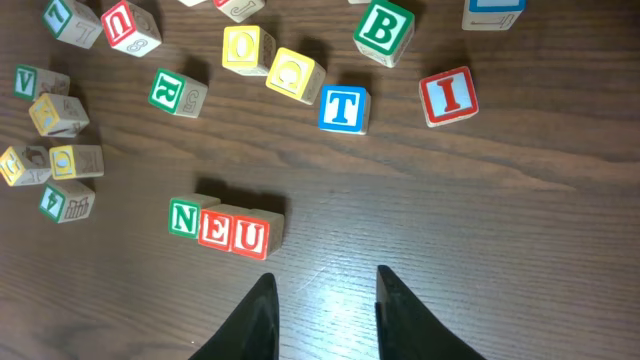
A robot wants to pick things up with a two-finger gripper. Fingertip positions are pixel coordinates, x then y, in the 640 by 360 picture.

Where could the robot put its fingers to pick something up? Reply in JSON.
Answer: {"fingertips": [[227, 253], [235, 193]]}

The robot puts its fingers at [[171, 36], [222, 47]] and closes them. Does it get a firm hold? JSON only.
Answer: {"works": false, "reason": "misses"}

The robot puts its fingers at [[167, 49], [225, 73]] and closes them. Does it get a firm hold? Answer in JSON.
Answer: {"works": false, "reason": "misses"}

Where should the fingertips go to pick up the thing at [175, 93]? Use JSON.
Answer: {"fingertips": [[169, 125], [195, 59]]}

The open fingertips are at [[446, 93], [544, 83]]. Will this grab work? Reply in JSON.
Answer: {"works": false, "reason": "finger_hits_object"}

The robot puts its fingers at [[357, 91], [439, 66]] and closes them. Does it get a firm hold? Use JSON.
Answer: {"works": false, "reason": "finger_hits_object"}

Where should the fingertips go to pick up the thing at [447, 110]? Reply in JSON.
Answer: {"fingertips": [[407, 111], [485, 90]]}

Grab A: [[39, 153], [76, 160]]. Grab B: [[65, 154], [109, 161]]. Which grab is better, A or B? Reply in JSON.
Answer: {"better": "B", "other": "finger_hits_object"}

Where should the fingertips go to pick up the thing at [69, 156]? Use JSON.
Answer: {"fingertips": [[85, 138], [94, 185]]}

